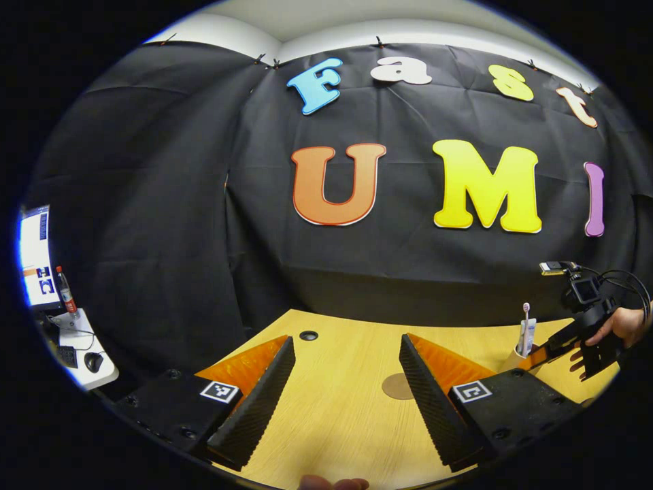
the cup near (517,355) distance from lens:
24 centimetres
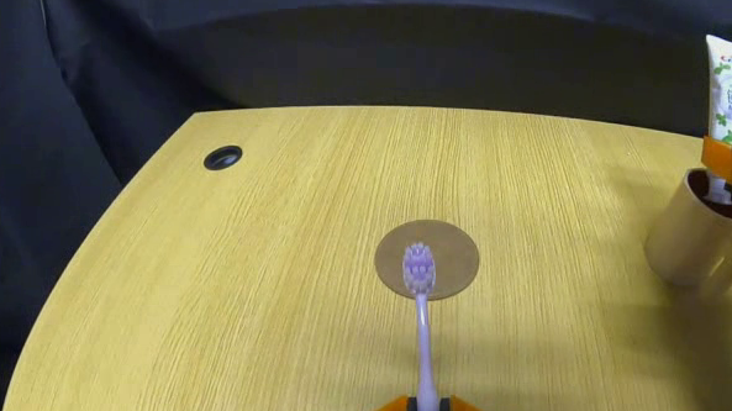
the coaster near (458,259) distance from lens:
35 centimetres
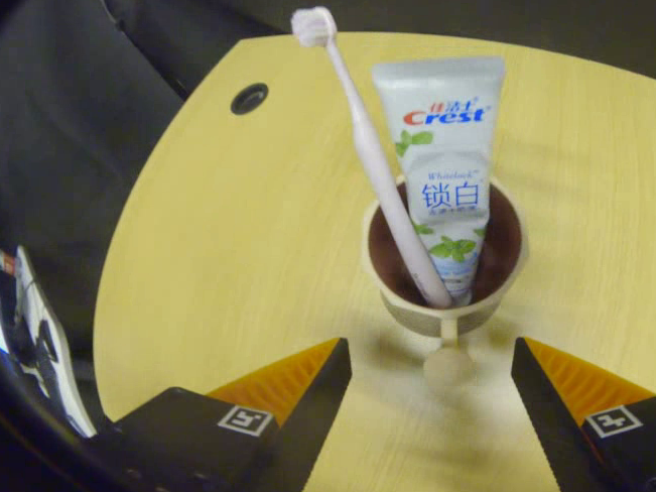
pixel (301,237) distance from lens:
37 centimetres
